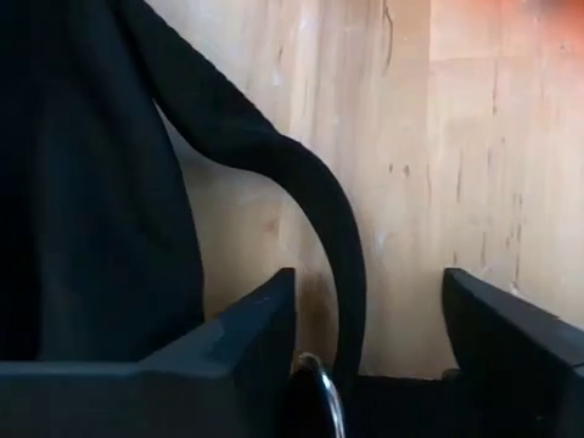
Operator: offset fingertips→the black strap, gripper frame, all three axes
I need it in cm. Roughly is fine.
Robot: 4 cm left / 4 cm up / 3 cm forward
